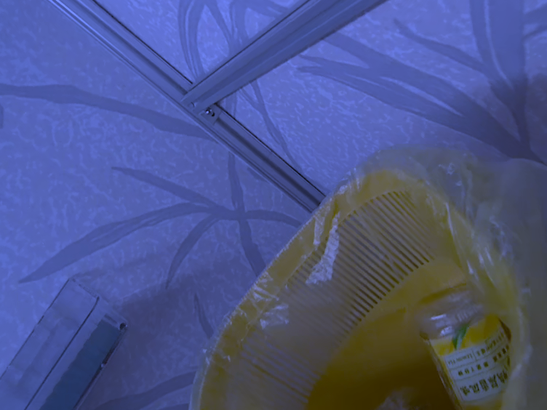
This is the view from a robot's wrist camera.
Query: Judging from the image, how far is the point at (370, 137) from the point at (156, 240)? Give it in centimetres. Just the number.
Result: 34.7
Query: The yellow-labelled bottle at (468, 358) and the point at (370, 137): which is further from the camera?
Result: point at (370, 137)
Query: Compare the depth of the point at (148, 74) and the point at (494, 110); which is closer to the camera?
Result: point at (494, 110)
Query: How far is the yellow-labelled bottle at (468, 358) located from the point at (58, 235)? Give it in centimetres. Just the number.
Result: 54.3
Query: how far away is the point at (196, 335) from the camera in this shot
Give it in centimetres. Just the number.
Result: 76.5
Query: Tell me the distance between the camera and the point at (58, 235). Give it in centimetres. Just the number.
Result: 67.6
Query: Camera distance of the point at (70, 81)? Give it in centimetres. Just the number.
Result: 68.7
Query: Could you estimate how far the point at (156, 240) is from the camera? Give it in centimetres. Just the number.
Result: 73.9
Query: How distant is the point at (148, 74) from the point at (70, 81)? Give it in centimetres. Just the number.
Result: 10.8
